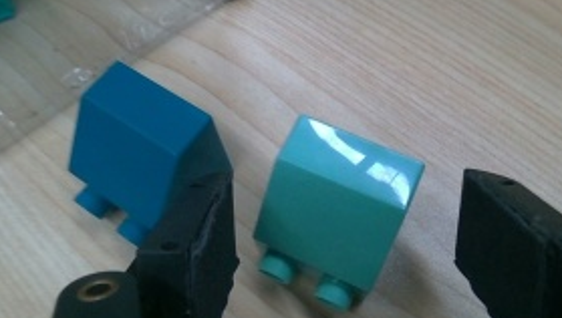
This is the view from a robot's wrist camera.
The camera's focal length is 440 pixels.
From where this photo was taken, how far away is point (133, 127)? 104 millimeters
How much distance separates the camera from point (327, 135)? 85 millimeters
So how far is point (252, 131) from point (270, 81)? 20 millimeters
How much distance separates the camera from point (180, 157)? 102 millimeters
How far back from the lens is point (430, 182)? 127 millimeters
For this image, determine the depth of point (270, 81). 146 millimeters
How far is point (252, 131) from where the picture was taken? 138 millimeters
